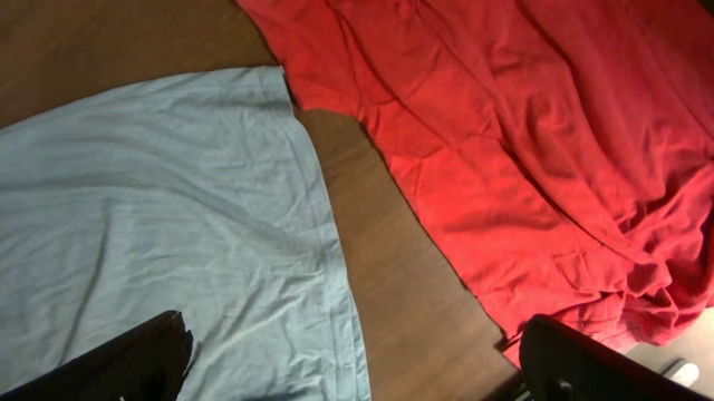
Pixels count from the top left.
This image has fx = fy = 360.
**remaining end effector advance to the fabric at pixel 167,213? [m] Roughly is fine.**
I'd say 0.26 m.

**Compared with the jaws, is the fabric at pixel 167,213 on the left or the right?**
Left!

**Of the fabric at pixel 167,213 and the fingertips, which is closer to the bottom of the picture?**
The fingertips are nearer the bottom of the picture than the fabric at pixel 167,213.

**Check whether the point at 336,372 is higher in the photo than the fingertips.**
No.

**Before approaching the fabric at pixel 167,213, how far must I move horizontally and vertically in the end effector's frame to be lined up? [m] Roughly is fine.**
Go 0.19 m to the left and 0.10 m down.

